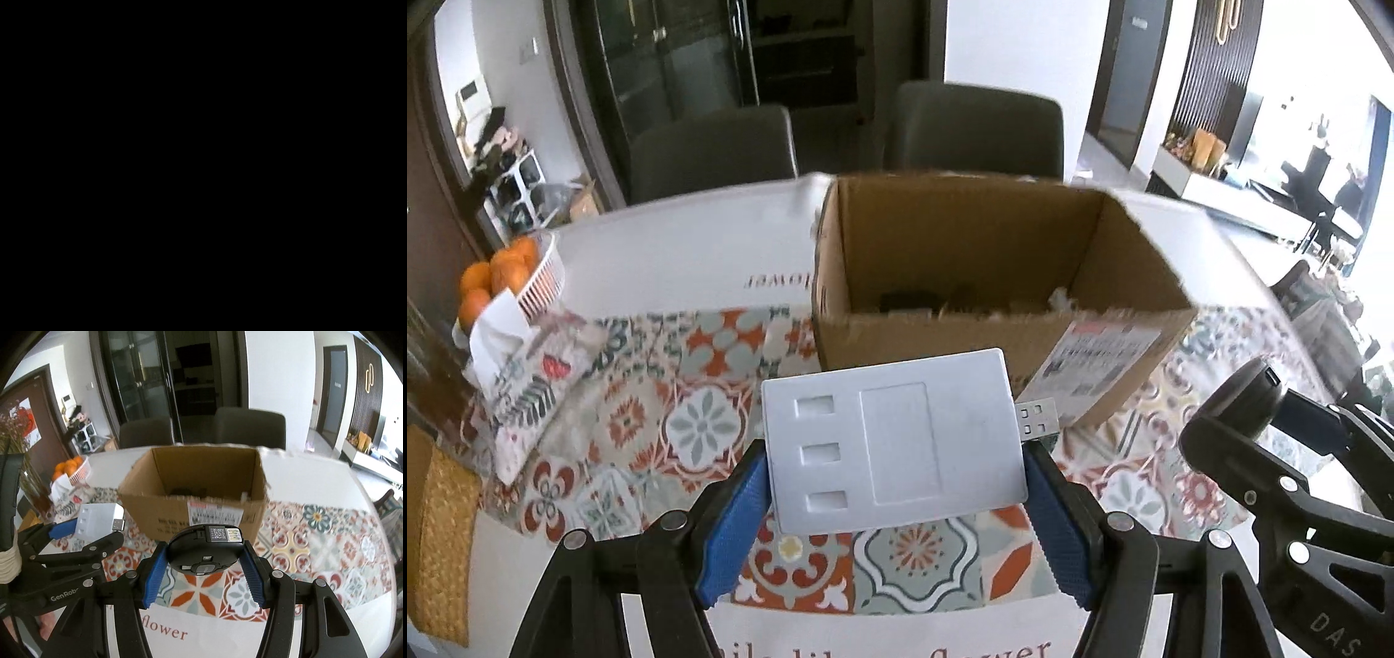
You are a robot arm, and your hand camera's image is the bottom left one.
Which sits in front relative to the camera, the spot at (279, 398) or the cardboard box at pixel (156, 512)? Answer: The cardboard box at pixel (156, 512).
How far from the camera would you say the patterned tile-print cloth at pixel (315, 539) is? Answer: 28.7 cm.
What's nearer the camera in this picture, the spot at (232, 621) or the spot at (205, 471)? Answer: The spot at (232, 621).
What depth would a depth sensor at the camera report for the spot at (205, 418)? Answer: 298.9 cm.
